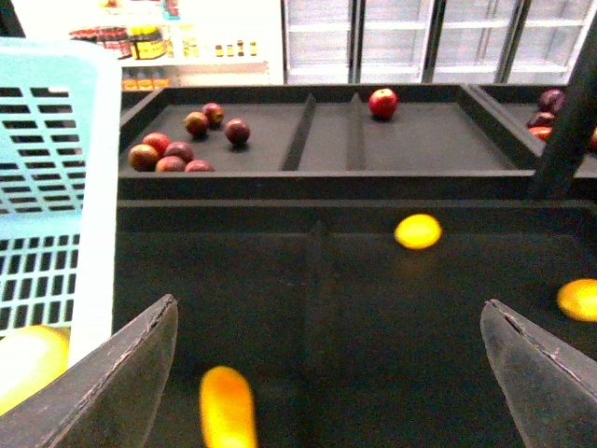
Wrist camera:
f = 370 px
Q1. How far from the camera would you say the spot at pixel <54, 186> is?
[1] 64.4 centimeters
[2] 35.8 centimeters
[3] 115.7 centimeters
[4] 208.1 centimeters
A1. [2]

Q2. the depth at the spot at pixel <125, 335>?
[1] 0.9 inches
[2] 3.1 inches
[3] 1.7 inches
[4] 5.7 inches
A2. [2]

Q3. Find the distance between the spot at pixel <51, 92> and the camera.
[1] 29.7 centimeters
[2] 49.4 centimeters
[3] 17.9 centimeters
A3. [1]

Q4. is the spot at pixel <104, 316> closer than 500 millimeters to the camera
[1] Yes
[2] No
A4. [1]

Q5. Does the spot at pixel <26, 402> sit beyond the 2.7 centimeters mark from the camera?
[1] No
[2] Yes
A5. [2]

